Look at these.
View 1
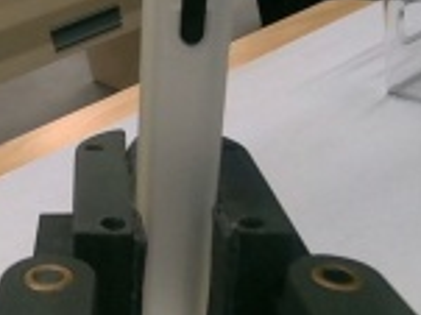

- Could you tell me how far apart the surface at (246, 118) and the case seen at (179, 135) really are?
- about 36.8 cm
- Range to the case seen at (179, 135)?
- about 8.0 cm
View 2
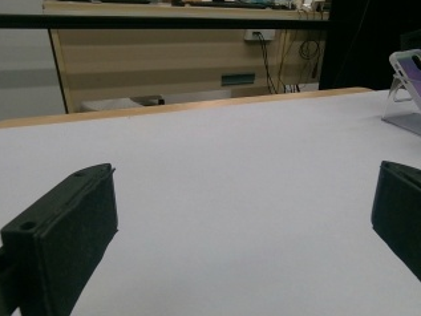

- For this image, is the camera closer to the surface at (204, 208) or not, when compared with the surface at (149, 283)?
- no
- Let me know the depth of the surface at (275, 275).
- about 19.4 cm
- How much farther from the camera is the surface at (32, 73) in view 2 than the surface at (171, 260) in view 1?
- 116.7 cm
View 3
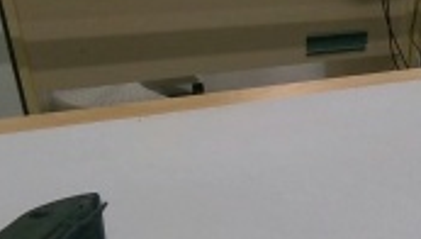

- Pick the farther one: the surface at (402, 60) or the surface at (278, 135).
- the surface at (402, 60)
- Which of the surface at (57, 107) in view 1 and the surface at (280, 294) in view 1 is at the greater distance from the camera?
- the surface at (57, 107) in view 1
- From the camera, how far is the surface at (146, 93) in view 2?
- about 151.0 cm
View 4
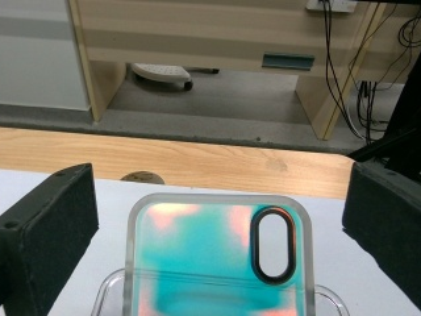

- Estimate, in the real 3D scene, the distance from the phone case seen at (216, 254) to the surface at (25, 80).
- about 153.4 cm
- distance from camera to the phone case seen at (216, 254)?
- about 12.0 cm
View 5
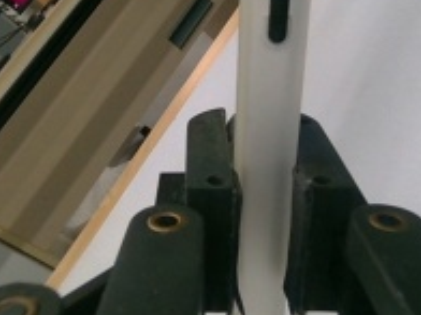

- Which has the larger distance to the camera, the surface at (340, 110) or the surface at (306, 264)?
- the surface at (340, 110)
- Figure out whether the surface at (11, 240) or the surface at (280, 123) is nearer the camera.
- the surface at (280, 123)
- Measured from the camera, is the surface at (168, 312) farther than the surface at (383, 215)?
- no
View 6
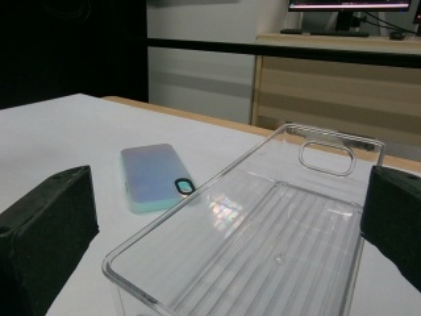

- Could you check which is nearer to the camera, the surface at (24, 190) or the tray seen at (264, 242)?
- the tray seen at (264, 242)
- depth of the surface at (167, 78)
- about 186.8 cm
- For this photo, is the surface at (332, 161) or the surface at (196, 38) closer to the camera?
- the surface at (332, 161)
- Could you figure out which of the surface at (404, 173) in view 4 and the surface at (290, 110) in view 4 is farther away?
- the surface at (290, 110) in view 4
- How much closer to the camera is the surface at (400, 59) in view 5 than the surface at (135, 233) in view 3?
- 4.6 cm
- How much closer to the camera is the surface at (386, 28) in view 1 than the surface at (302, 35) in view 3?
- 119.8 cm
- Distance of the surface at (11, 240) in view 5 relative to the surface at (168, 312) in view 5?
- about 148.3 cm
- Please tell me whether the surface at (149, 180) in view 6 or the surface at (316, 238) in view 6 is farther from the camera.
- the surface at (149, 180) in view 6
